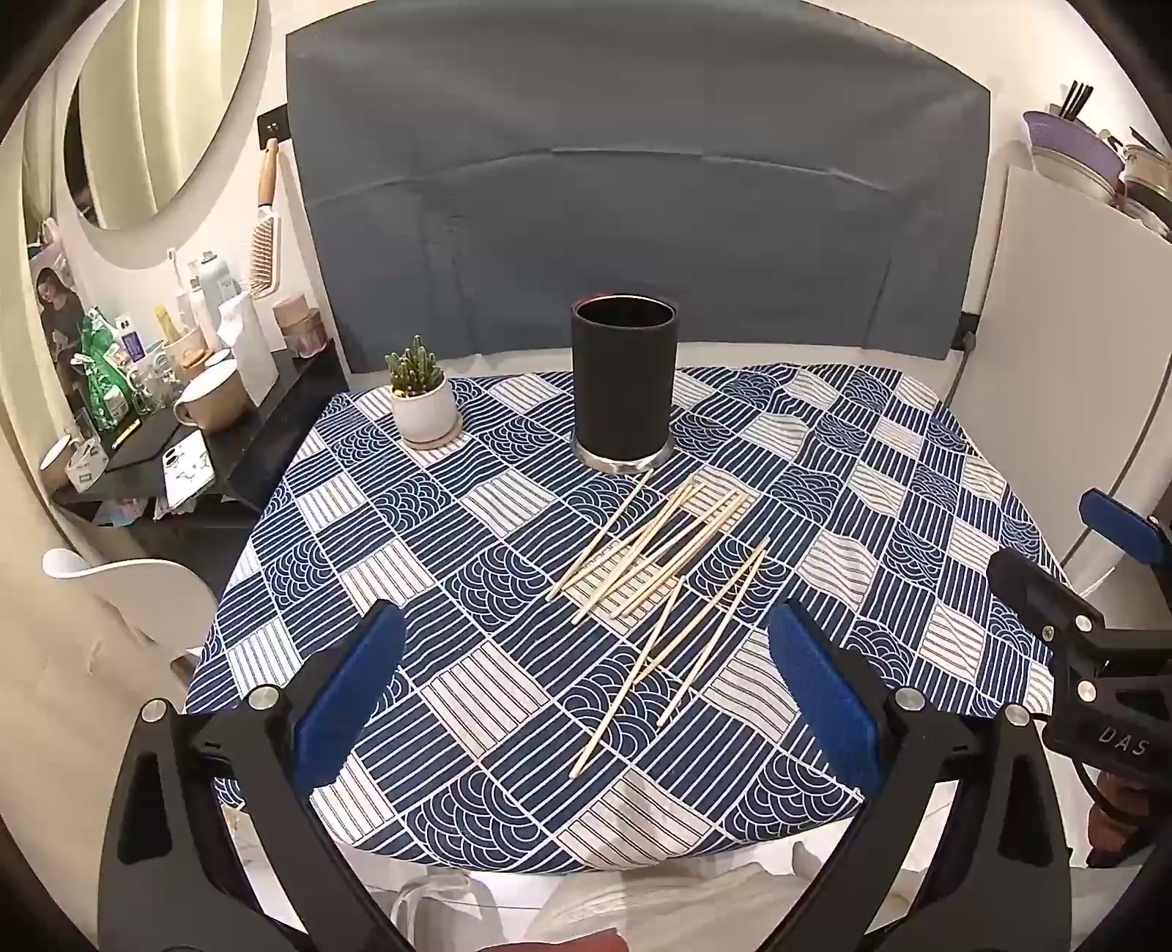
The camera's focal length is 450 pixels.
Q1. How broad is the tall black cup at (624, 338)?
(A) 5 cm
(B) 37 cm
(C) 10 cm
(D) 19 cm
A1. C

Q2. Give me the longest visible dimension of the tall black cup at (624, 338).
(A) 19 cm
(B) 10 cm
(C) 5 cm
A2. A

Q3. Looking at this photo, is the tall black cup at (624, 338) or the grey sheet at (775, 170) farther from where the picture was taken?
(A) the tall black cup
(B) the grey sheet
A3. B

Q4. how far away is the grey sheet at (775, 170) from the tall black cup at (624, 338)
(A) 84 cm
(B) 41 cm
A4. B

